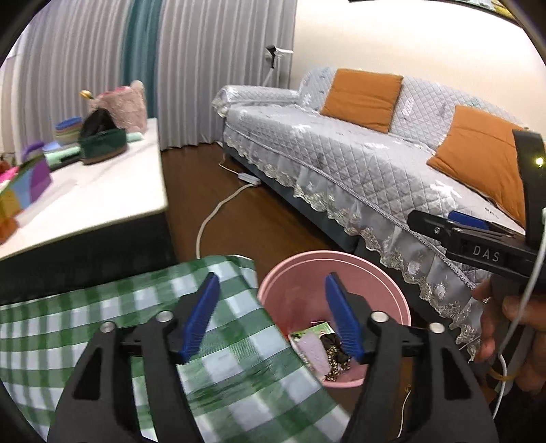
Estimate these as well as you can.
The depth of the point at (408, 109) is 891 mm.
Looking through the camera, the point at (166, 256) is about 262 mm away.
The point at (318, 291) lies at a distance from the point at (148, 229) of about 345 mm.
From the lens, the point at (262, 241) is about 829 mm away.
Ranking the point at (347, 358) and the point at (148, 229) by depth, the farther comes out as the point at (347, 358).
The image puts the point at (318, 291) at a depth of 421 mm.
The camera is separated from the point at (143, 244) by 232 mm.
